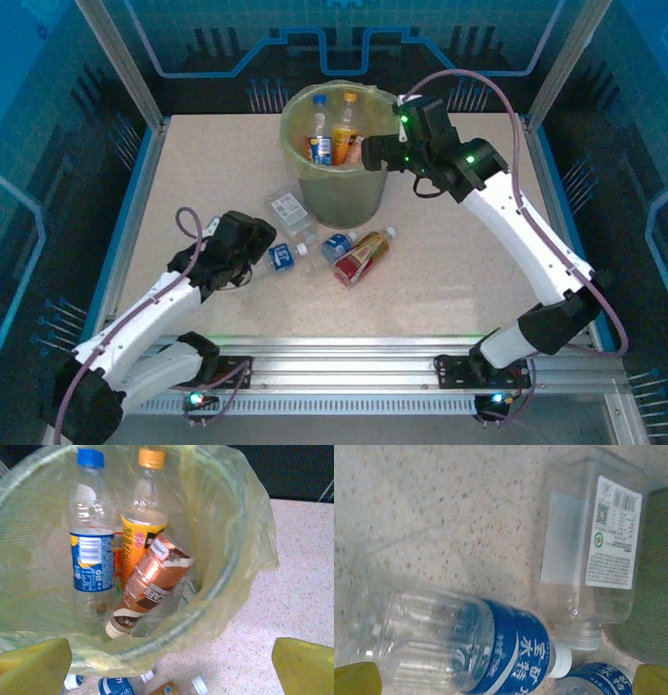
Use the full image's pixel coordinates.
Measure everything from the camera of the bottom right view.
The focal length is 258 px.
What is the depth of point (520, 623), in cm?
16.8
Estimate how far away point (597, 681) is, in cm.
23.3
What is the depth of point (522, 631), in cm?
16.4
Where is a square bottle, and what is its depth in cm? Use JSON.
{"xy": [591, 549], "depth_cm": 19.9}
